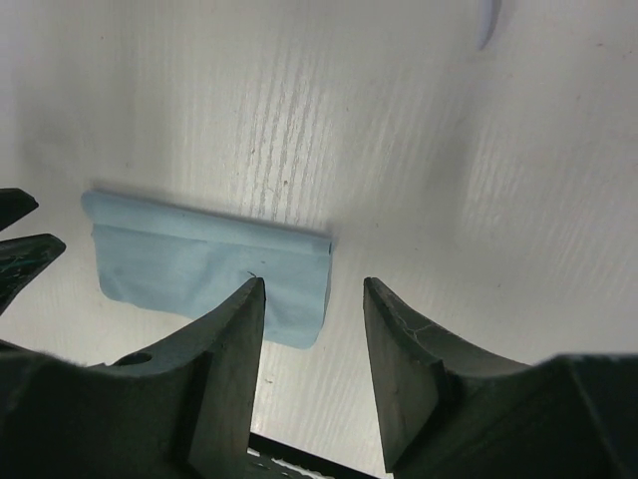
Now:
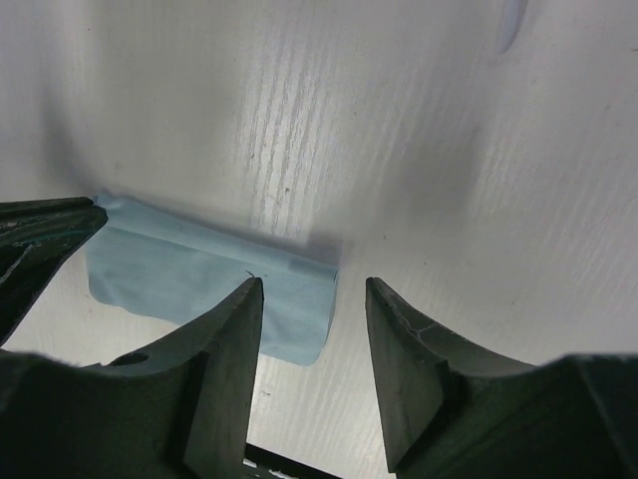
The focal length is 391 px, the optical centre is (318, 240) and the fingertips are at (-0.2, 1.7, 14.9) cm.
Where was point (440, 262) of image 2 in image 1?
[430, 248]
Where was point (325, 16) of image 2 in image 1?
[319, 19]
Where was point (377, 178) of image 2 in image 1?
[369, 169]
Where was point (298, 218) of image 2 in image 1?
[296, 208]
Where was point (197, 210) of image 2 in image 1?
[200, 203]
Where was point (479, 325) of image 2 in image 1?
[469, 307]
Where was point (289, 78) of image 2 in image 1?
[286, 78]
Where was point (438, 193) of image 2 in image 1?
[425, 181]
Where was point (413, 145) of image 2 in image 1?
[401, 137]
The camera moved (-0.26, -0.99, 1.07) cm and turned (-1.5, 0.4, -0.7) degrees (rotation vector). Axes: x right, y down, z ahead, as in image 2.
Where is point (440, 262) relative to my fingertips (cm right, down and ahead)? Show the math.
Same point in image 1: (430, 248)
Lens distortion: small
Without the rotation = (430, 248) rotated by (1.5, -0.4, 0.7) degrees = (427, 239)
Shift in y = 239 - 262 = -23 px
Pixels from centre = 239 - 240 = -1 px
Depth = (focal length * move down - pixels from centre * move ahead) / shift = (391 * (-0.99) - (-1) * 1.07) / (-23) = (-387.09 - (-1.07)) / (-23) = -386.02 / (-23) = 16.8 cm
Right of the camera = (x - centre x) * depth / focal length = (440 - 318) * 16.8 / 391 = 5.2 cm
Down from the camera = (y - centre y) * depth / focal length = (262 - 240) * 16.8 / 391 = 0.9 cm
From the fingertips = (right, down, depth) - fingertips = (5.2, 0.9, 16.8) - (-0.2, 1.7, 14.9) = (5.4, -0.8, 1.9) cm
Would closing now pinch that exact spot? no
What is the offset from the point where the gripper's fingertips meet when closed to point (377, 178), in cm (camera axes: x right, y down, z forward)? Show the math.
Same point in image 1: (369, 169)
Lens distortion: small
Without the rotation = (369, 169) rotated by (1.5, -0.4, 0.7) degrees = (367, 159)
Shift in y = 159 - 178 = -19 px
Pixels from centre = 159 - 240 = -81 px
Depth = (focal length * move down - pixels from centre * move ahead) / shift = (391 * (-0.99) - (-81) * 1.07) / (-19) = (-387.09 - (-86.67)) / (-19) = -300.42 / (-19) = 15.8 cm
Right of the camera = (x - centre x) * depth / focal length = (377 - 318) * 15.8 / 391 = 2.4 cm
Down from the camera = (y - centre y) * depth / focal length = (178 - 240) * 15.8 / 391 = -2.5 cm
From the fingertips = (right, down, depth) - fingertips = (2.4, -2.5, 15.8) - (-0.2, 1.7, 14.9) = (2.6, -4.2, 0.9) cm
Would closing now pinch that exact spot? no
